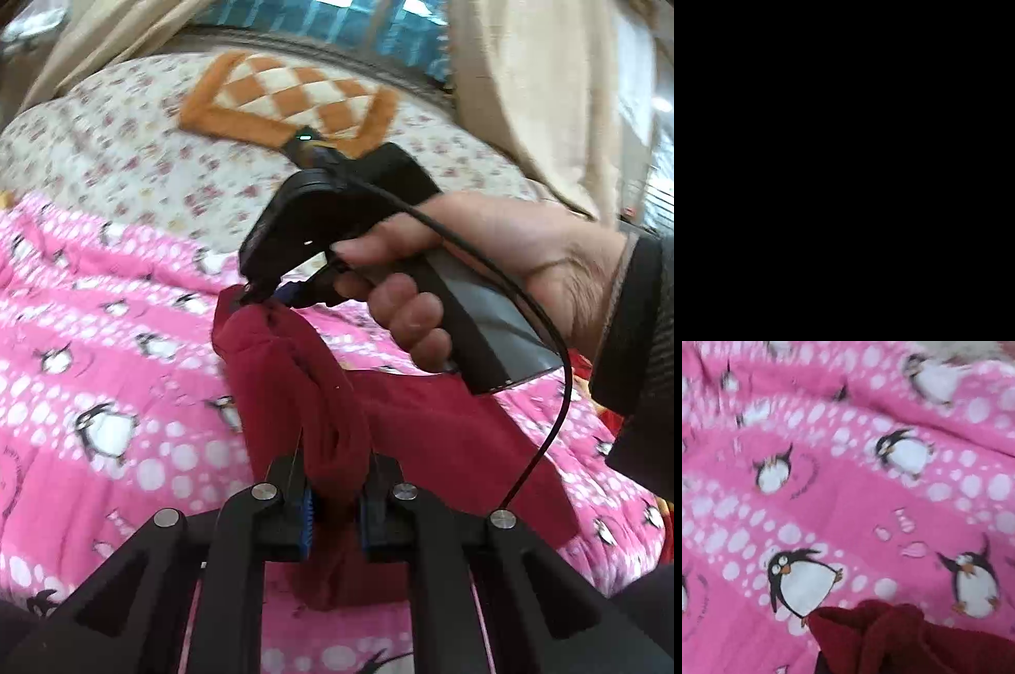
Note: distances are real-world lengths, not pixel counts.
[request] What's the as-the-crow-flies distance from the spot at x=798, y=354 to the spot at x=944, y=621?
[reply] 302 mm.
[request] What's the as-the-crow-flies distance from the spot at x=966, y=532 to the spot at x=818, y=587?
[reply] 113 mm.
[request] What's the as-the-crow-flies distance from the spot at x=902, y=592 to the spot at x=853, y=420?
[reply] 177 mm.
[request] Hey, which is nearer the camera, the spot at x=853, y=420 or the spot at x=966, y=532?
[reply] The spot at x=966, y=532.
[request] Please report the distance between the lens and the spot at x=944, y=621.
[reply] 171 mm.
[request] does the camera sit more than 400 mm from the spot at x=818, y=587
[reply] No.
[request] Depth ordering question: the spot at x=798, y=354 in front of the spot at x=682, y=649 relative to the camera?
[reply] No.
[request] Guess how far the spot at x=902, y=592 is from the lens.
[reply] 186 mm.
